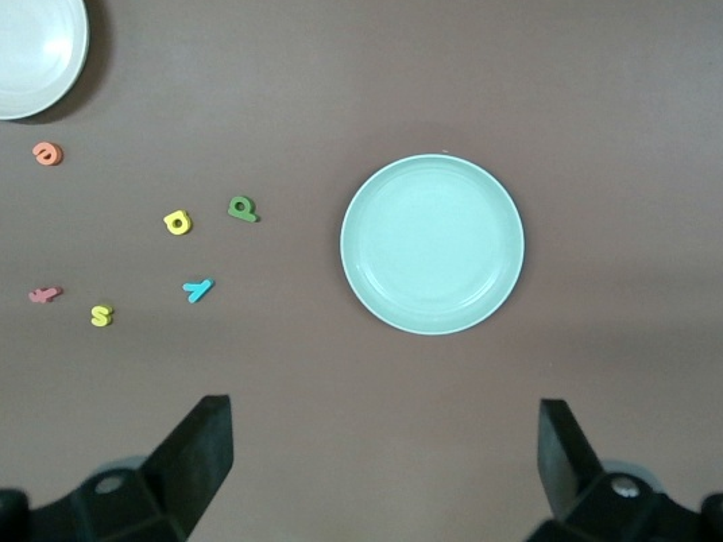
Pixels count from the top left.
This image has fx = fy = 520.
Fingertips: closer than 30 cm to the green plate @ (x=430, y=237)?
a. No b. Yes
a
